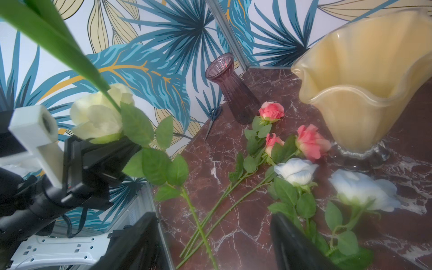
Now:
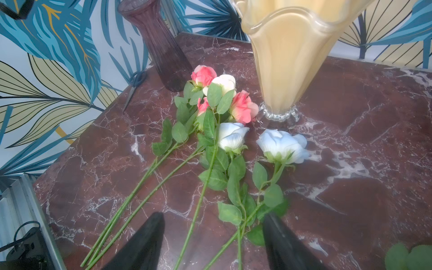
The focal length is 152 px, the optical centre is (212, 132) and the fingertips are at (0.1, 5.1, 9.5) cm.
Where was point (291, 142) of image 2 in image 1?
[371, 188]
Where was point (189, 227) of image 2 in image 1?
[259, 251]
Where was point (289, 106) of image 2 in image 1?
[368, 146]
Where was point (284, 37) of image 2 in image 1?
[342, 104]
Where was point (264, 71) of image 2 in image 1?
[329, 121]
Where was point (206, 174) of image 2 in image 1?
[275, 206]
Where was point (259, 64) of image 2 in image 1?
[323, 116]
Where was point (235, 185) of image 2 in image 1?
[304, 222]
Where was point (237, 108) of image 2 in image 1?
[305, 143]
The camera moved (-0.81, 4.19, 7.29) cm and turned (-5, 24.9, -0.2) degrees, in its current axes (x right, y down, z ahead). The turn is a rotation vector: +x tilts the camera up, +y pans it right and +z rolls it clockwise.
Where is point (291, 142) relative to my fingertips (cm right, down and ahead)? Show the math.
Same point in image 1: (371, 188)
Lens distortion: small
Corrected for the turn = (371, 188) rotated by (5, -24.9, 0.2) degrees = (270, 161)
Shift in x = 270 - 291 = -21 px
Pixels from centre = 270 - 212 = 58 px
Depth = (focal length * move right - pixels from centre * move ahead) / shift = (152 * (-0.81) - 58 * 7.29) / (-21) = (-123.12 - 422.82) / (-21) = -545.94 / (-21) = 26.0 cm
Right of the camera = (x - centre x) * depth / focal length = (291 - 212) * 26.0 / 152 = 13.5 cm
Down from the camera = (y - centre y) * depth / focal length = (142 - 132) * 26.0 / 152 = 1.7 cm
Offset = (right, down, depth) - fingertips = (13.5, 1.7, 26.0) - (0.1, 5.1, 9.5) = (13.4, -3.4, 16.5) cm
Between the fingers? no
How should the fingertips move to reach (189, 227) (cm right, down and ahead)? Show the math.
Same point in image 1: (259, 251)
Lens distortion: small
Corrected for the turn = (259, 251) rotated by (5, -24.9, 0.2) degrees = (190, 227)
Shift in x = 190 - 189 = 1 px, too small to triangulate
Depth: about 28.9 cm
Right of the camera: about -4.3 cm
Down from the camera: about 16.8 cm
Offset = (right, down, depth) - fingertips = (-4.3, 16.8, 28.9) - (0.1, 5.1, 9.5) = (-4.4, 11.7, 19.4) cm
Between the fingers? no
